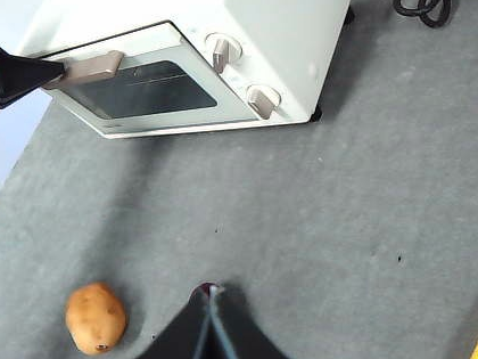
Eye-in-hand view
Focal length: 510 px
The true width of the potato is 6 centimeters.
